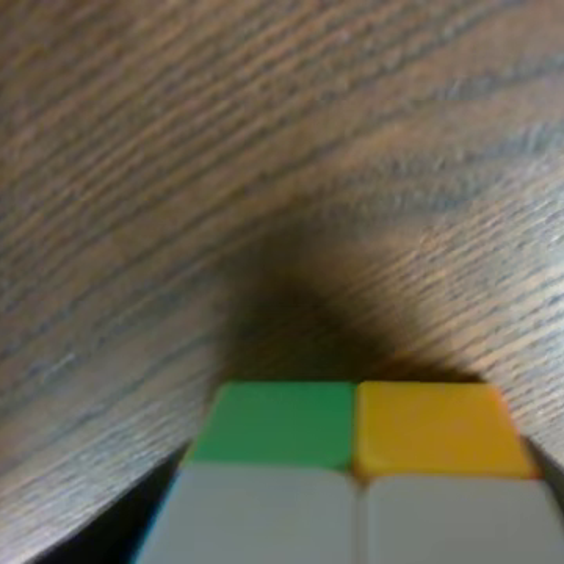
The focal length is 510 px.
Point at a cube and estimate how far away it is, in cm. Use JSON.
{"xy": [433, 428], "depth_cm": 8.0}
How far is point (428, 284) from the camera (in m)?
0.09
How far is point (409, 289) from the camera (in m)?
0.09
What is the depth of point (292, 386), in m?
0.09
